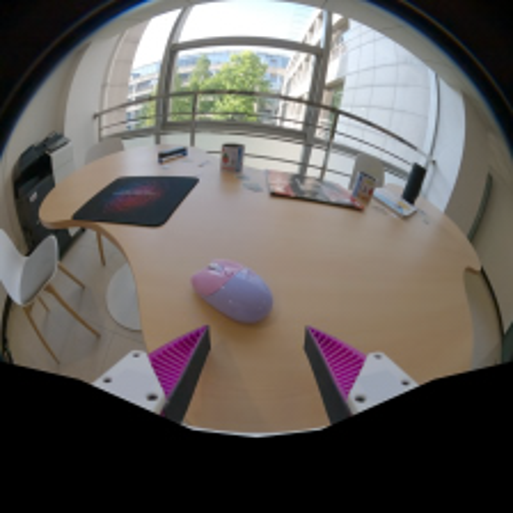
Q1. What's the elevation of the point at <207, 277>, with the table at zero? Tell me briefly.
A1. It's 0.03 m up.

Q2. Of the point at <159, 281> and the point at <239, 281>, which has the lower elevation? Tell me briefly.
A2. The point at <159, 281> is lower.

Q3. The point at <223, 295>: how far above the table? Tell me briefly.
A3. It's 0.03 m up.

